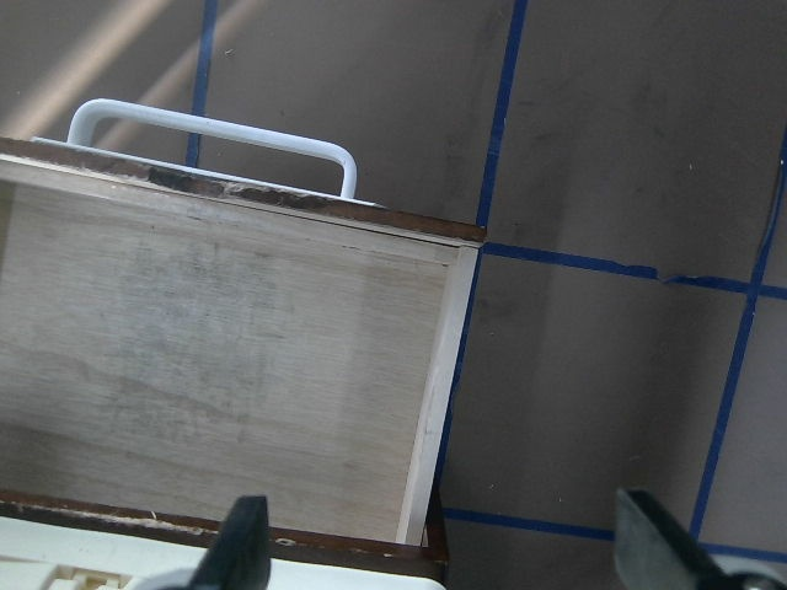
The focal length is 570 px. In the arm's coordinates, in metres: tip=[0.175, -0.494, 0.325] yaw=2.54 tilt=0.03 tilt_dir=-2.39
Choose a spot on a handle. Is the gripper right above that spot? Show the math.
Handle: pixel (96, 110)
Going straight down, the gripper lands at: (415, 363)
Error right in the picture ≈ -0.179 m
Error up in the picture ≈ 0.156 m
Picture right, in the arm's axes = (cos(yaw), sin(yaw)) = (cos(2.54), sin(2.54)) = (-0.824, 0.566)
Picture up, in the arm's axes = (-sin(yaw), cos(yaw)) = (-0.566, -0.824)
Move = error right * picture right + error up * picture up = -0.179 * (-0.824, 0.566) + 0.156 * (-0.566, -0.824) = (0.059, -0.230) m
New position = tip + move = (0.175, -0.494) + (0.059, -0.230) = (0.234, -0.724) m
Distance to move = sqrt(0.059^2 + (-0.230)^2) = 0.237 m
Lined up (within 0.02 m)? 0.237 >= 0.02, so no
